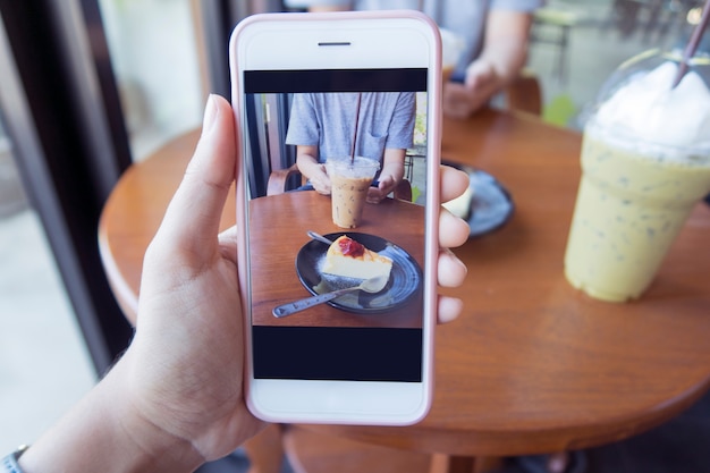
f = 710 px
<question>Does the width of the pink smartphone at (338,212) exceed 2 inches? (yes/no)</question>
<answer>Yes.</answer>
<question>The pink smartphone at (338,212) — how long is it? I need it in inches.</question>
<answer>Roughly 5.5 inches.</answer>
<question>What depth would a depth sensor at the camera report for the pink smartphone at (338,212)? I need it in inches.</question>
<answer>Roughly 9.7 inches.</answer>
